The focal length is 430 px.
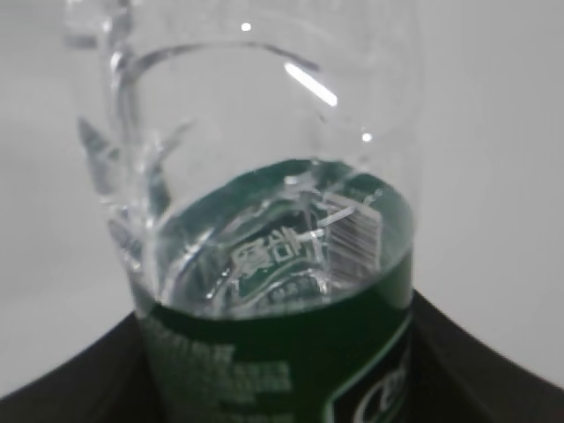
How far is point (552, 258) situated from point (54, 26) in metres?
0.396

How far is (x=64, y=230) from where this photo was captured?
0.300 m

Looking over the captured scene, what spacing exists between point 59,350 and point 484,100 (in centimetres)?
37.1

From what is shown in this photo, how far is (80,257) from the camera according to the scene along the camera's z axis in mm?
314

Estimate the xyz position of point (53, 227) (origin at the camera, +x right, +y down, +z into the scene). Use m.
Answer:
(-0.155, 0.022, 0.292)

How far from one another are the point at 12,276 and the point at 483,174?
1.133 ft

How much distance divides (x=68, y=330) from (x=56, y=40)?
0.197 m

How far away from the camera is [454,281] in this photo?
0.357 meters

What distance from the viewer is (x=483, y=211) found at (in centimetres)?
35.1

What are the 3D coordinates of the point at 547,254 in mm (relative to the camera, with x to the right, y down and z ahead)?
(207, 46, 343)

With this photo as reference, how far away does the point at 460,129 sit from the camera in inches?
13.94

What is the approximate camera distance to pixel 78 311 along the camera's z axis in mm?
316

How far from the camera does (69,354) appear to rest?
1.021 feet

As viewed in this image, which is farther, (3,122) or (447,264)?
(447,264)

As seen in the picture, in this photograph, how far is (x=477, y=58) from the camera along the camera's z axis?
0.352 metres

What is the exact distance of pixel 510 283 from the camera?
13.67 inches

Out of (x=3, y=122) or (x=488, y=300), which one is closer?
(x=3, y=122)

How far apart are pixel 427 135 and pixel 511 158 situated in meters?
0.067

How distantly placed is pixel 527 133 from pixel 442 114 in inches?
2.60

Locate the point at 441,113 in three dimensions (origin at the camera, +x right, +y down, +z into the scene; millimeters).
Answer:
(129, -67, 357)
